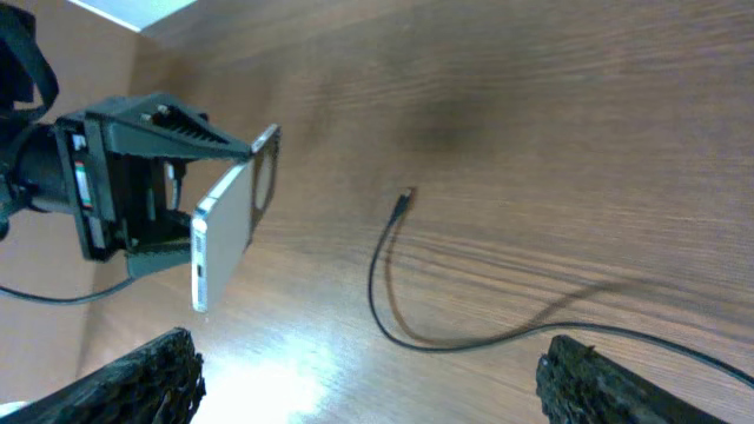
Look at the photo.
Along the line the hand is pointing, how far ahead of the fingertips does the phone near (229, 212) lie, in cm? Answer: 13.4cm or so.
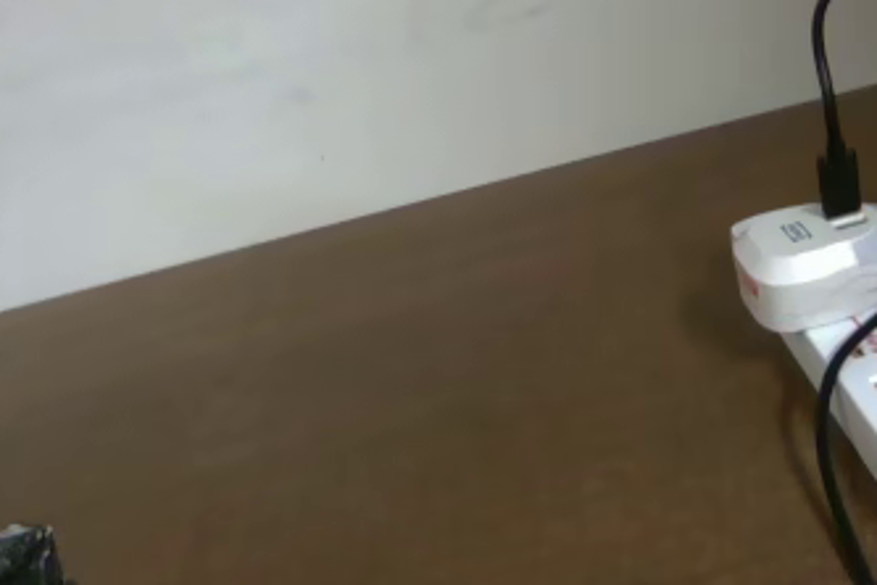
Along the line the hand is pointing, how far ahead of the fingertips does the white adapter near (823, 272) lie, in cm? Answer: 24.0cm or so.
